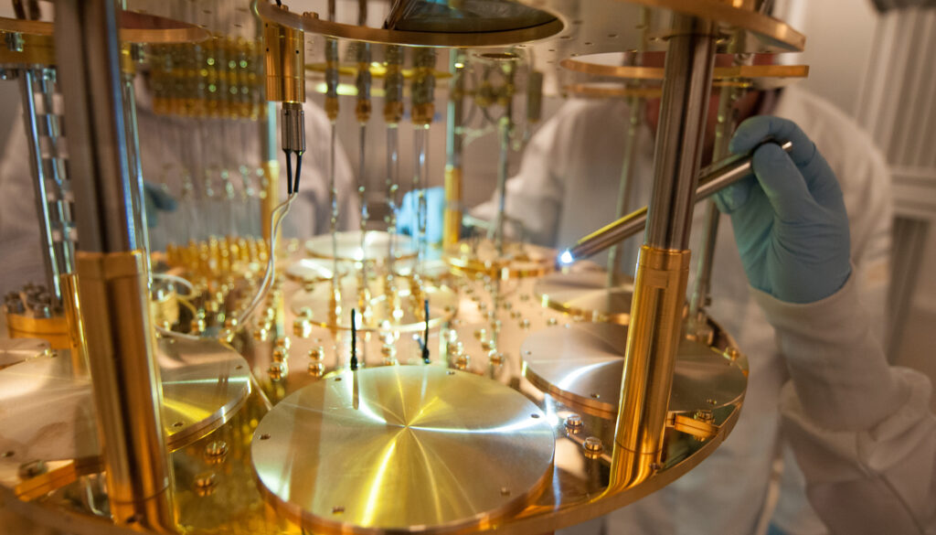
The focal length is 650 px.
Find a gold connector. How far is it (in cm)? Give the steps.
Position in the image: (649, 361)
Edge pixels: (630, 484), (665, 250)
Size in the image = √((665 − 630)² + (484 − 250)²) = 237 px
Actual size ≈ 12.5 cm
Depth = focal length × actual size / size in the image = 650 × 12.5 / 237 = 34.3 cm
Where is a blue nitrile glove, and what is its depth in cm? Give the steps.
Position in the image: (788, 216)
Edge pixels: (762, 116), (811, 302)
Size in the image = √((811 − 762)² + (302 − 116)²) = 192 px
Actual size ≈ 14.8 cm
Depth = focal length × actual size / size in the image = 650 × 14.8 / 192 = 50.1 cm
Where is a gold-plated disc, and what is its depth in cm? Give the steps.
Position in the image: (602, 369)
Edge pixels: (522, 357), (745, 385)
Size in the image = √((745 − 522)² + (385 − 357)²) = 225 px
Actual size ≈ 15.1 cm
Depth = focal length × actual size / size in the image = 650 × 15.1 / 225 = 43.6 cm
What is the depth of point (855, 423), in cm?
59.3
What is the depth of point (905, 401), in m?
0.603
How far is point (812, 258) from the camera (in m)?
0.505
